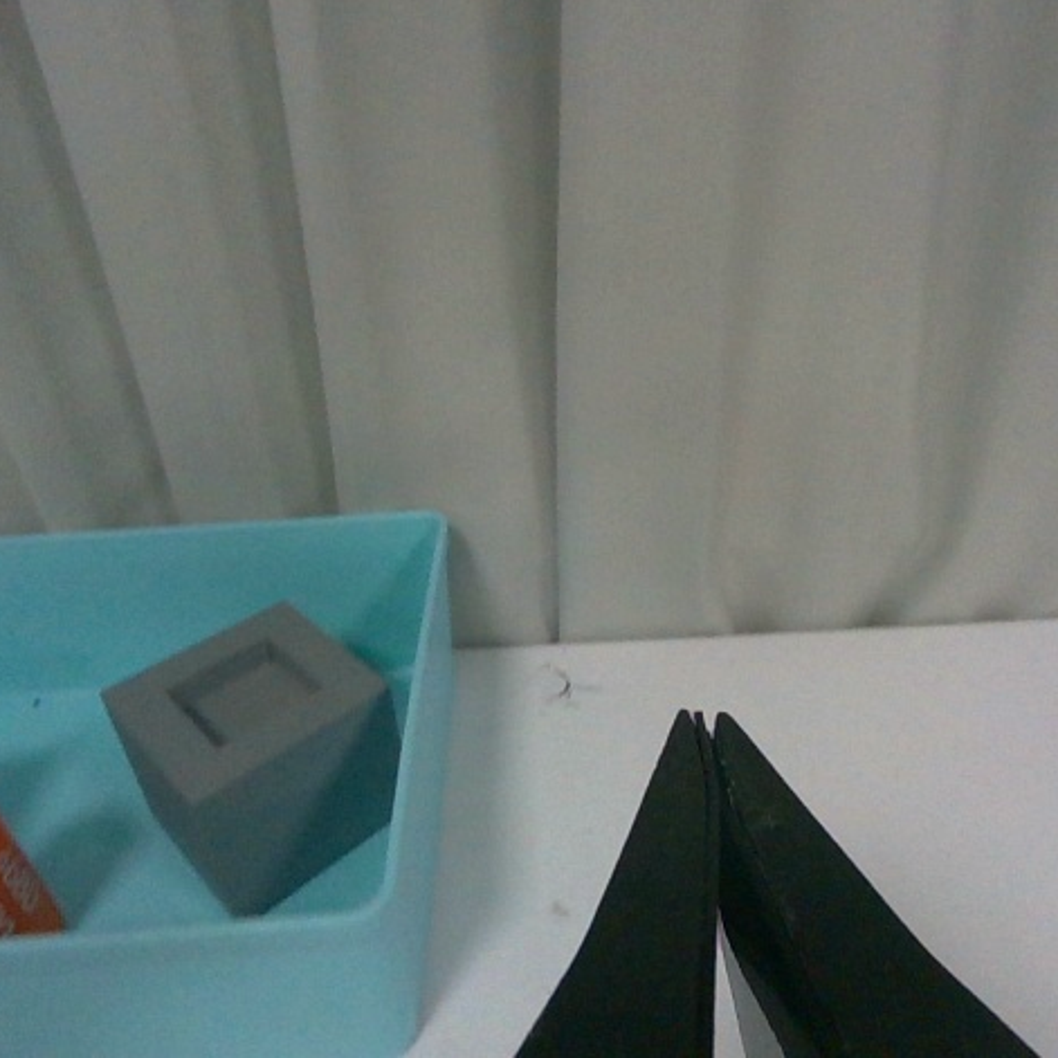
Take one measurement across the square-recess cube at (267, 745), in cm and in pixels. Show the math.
Real span: about 11.6 cm
Edge pixels: (213, 635), (326, 865)
Span in pixels = sqrt((326 - 213)^2 + (865 - 635)^2) = 256 px
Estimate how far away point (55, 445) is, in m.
0.436
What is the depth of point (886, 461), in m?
0.472
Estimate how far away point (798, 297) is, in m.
0.414
